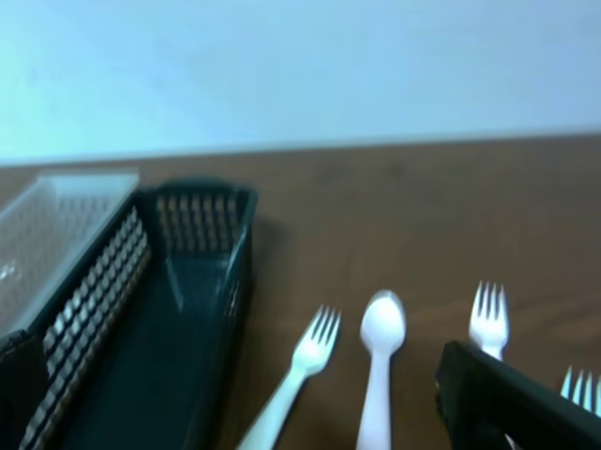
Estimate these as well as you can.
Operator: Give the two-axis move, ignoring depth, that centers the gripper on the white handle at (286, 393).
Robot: right by 1.3 inches and down by 6.7 inches
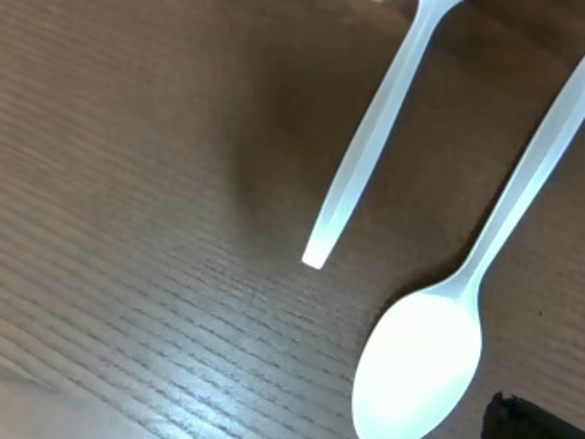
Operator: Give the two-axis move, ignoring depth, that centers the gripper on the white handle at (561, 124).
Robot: right by 4.8 inches and up by 0.8 inches
